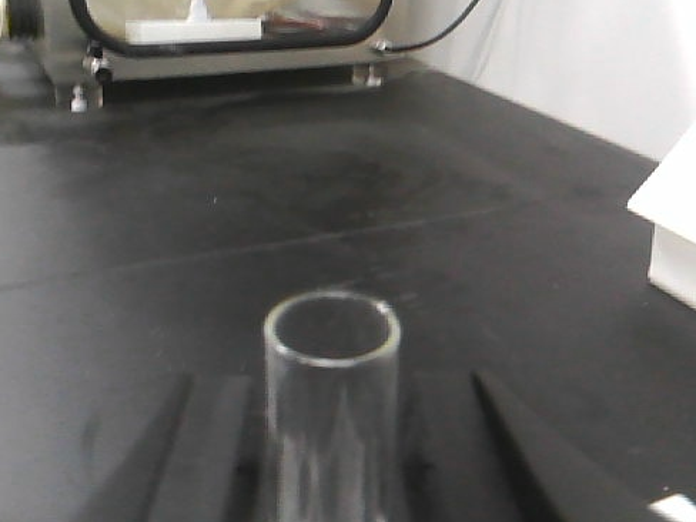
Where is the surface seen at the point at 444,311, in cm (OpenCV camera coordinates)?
(6.3, 3.3, 46.4)

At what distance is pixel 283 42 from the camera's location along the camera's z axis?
0.852 m

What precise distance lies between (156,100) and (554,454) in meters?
0.805

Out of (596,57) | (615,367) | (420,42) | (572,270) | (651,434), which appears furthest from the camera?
(420,42)

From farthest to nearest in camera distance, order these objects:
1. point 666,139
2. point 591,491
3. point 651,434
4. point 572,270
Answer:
point 666,139, point 572,270, point 651,434, point 591,491

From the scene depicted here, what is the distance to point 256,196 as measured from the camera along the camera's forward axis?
1.976 feet

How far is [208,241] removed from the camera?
1.724ft

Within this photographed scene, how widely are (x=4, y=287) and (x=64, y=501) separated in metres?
0.193

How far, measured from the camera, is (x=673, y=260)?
48.1 centimetres

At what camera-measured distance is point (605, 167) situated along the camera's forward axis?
28.23 inches

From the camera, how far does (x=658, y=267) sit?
0.491m

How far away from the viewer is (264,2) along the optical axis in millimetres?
941

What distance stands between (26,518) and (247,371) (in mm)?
129

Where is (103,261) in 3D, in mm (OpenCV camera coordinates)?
(-170, 0, 487)

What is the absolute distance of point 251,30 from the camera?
874 millimetres

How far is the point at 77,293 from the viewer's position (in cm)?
45.2

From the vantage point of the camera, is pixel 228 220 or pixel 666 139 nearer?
pixel 228 220

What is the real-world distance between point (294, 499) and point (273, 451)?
1.1 centimetres

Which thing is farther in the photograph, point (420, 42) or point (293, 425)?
point (420, 42)

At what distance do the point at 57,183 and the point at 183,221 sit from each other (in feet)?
0.439

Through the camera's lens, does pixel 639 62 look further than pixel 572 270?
Yes

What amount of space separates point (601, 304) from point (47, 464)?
350 millimetres

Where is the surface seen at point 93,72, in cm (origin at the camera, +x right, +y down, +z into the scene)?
(-27.0, -20.1, 73.9)
